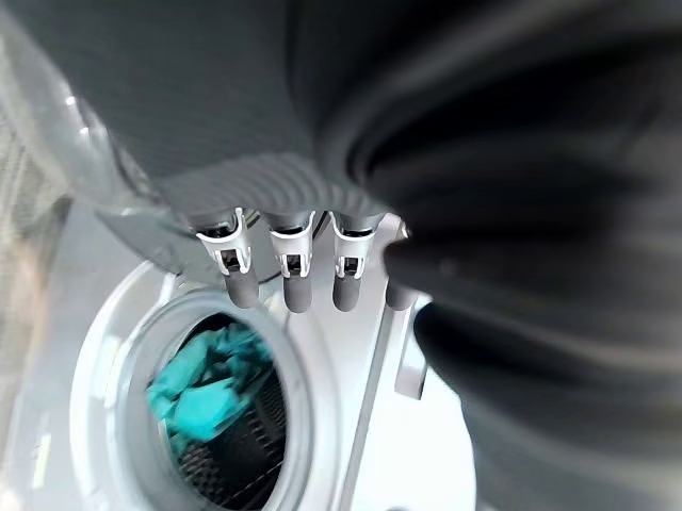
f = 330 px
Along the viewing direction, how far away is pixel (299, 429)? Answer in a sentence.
The distance from the camera to pixel (299, 429) is 452 millimetres.
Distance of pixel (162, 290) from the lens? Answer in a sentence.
The depth of pixel (162, 290) is 545 millimetres.
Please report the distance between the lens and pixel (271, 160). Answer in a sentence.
The distance between the camera and pixel (271, 160) comes out to 81 millimetres.
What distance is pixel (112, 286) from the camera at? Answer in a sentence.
From where the picture was taken, pixel (112, 286) is about 584 millimetres away.
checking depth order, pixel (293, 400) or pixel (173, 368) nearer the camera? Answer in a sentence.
Comparing pixel (293, 400) with pixel (173, 368), the nearer to the camera is pixel (293, 400).
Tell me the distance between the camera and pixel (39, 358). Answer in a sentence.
The scene depth at pixel (39, 358) is 637 millimetres.
